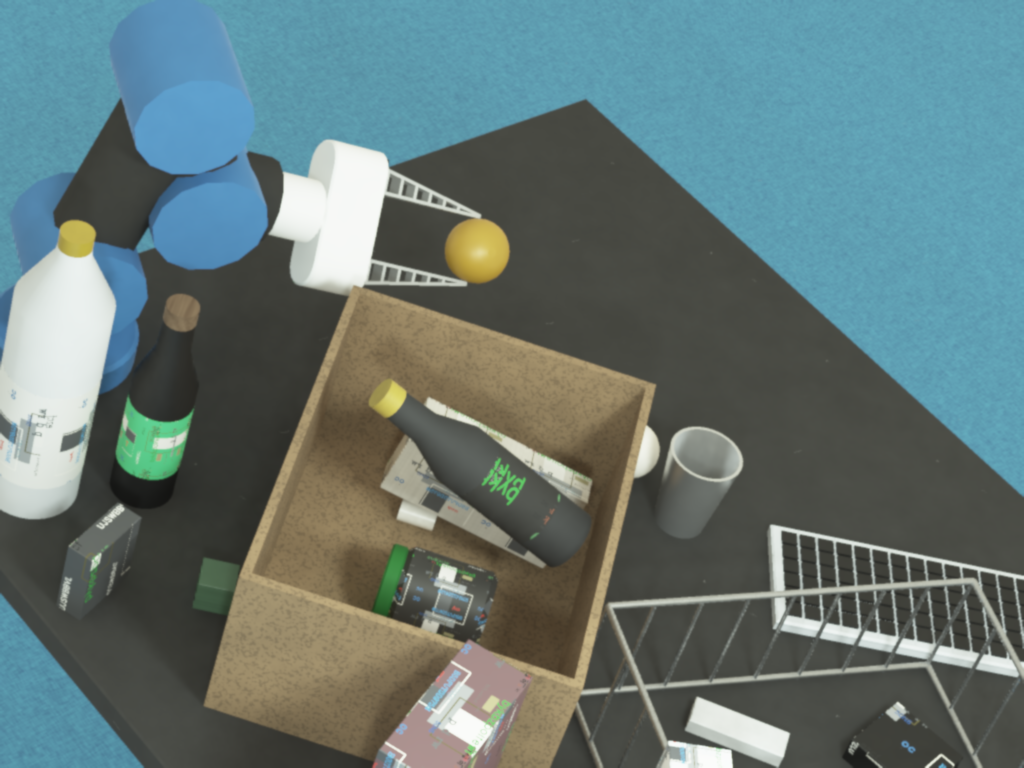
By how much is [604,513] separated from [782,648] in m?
0.220

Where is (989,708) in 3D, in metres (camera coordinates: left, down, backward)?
(-0.458, 0.311, -2.574)

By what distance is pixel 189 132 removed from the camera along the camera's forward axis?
2376 millimetres

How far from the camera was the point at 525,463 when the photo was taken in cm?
249.8

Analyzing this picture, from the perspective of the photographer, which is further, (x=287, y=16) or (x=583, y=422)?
(x=287, y=16)

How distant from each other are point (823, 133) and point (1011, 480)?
0.820 metres

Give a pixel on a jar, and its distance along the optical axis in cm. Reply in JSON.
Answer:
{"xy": [435, 593], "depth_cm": 240.1}

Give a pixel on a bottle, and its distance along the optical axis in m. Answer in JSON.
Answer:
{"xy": [52, 375], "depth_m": 2.317}

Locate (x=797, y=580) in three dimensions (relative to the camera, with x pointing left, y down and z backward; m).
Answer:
(-0.278, 0.191, -2.609)

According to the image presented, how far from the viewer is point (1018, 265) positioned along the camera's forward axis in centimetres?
449.4

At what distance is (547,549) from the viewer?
2404 millimetres

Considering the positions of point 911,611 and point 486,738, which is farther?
point 911,611

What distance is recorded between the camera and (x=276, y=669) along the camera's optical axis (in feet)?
7.500

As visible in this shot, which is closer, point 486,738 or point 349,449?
point 486,738

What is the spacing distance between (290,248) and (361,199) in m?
0.243

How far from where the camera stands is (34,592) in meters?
2.378

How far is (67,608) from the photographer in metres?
2.367

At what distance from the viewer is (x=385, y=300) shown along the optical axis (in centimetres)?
251.7

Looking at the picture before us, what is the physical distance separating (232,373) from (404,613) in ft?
1.204
